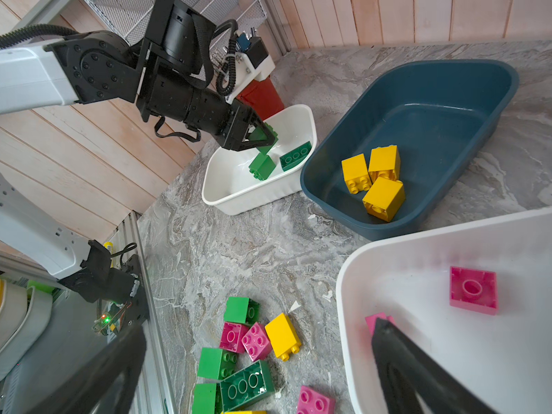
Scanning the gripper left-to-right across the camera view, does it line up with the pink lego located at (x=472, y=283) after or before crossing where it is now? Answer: After.
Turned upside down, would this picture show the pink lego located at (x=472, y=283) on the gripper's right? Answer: No.
